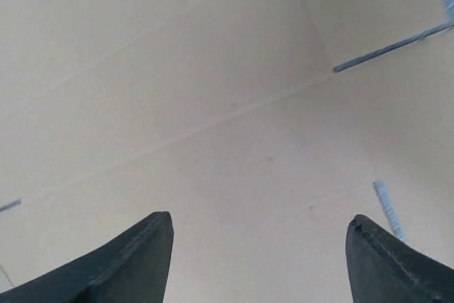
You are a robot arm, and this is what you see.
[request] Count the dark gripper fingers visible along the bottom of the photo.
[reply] Two gripper fingers
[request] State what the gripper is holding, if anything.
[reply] The gripper isn't visibly holding anything; there is an empty gap between its fingers.
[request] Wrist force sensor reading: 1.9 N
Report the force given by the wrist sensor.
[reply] The wrist force sensor reads 1.9 N.
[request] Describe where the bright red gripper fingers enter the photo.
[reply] The gripper fingers are black or dark grey, not bright red, and they enter from the bottom left and bottom right.
[request] What's the straight-line gap from fingertip to the spot at x=245, y=122? (in cm) Tell me briefly.
[reply] Something like 10.8 centimeters.
